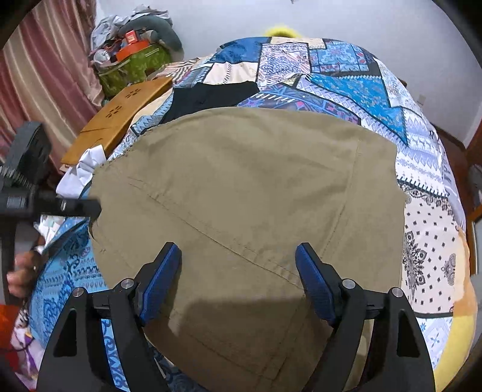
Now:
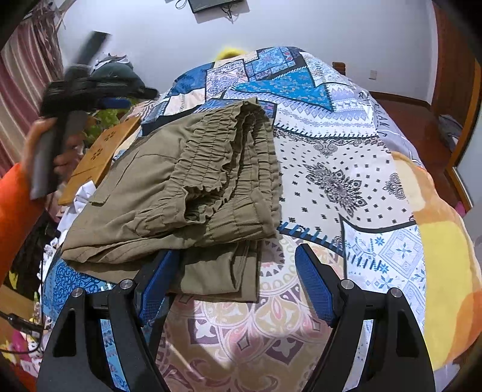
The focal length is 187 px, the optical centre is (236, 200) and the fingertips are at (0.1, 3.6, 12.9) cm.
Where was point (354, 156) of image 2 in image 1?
[427, 219]
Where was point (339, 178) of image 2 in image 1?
[409, 242]
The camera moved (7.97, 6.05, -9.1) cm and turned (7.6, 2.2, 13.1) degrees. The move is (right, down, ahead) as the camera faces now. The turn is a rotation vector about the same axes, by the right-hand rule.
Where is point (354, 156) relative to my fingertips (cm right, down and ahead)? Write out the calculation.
Same point in image 1: (427, 219)
Lens distortion: too large to triangulate
Estimated depth ~ 26.3 cm
Right of the camera ~ 20.0 cm
Down from the camera ~ -7.5 cm
From the fingertips = (right, down, depth) - fingertips = (20.0, -7.5, 26.3) - (0.1, 3.6, 12.9) = (19.9, -11.1, 13.4) cm
Is that point where the fingertips would close? no
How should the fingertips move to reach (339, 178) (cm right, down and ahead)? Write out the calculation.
Same point in image 1: (409, 242)
Lens distortion: too large to triangulate
Estimated depth ~ 26.3 cm
Right of the camera ~ 16.5 cm
Down from the camera ~ -3.5 cm
From the fingertips = (right, down, depth) - fingertips = (16.5, -3.5, 26.3) - (0.1, 3.6, 12.9) = (16.4, -7.1, 13.4) cm
Is that point where the fingertips would close? no
